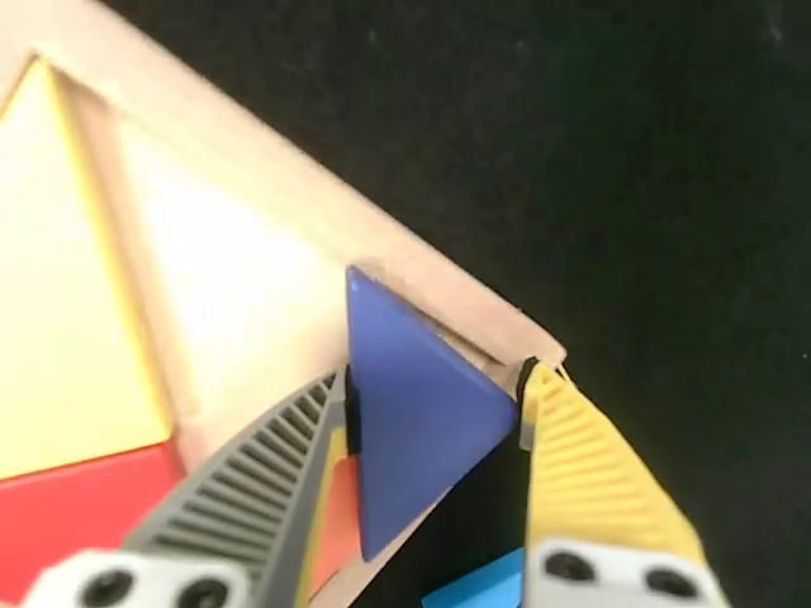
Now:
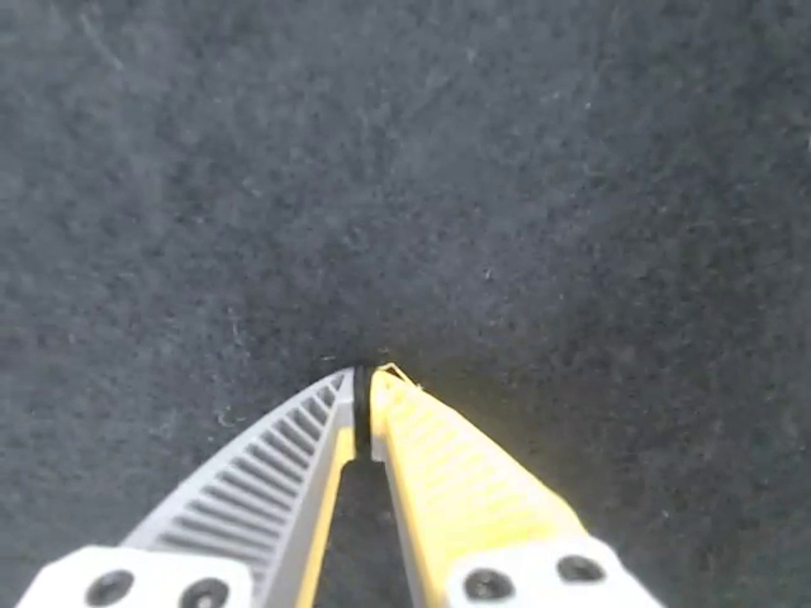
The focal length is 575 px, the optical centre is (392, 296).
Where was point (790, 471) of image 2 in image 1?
out of view
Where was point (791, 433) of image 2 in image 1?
out of view
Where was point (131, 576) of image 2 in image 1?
on the gripper
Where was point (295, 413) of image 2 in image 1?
on the gripper
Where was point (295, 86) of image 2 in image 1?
out of view
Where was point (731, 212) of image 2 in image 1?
out of view
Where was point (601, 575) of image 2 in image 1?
on the gripper
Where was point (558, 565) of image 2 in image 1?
on the gripper
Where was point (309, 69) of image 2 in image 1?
out of view
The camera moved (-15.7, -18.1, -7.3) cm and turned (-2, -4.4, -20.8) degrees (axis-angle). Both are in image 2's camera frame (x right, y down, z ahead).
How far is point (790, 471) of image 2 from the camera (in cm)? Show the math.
Same point in image 1: out of view, so can't triangulate
Depth by eye ≈ 12.5 cm
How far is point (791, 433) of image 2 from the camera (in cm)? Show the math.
Same point in image 1: out of view, so can't triangulate
Depth by eye ≈ 12.0 cm
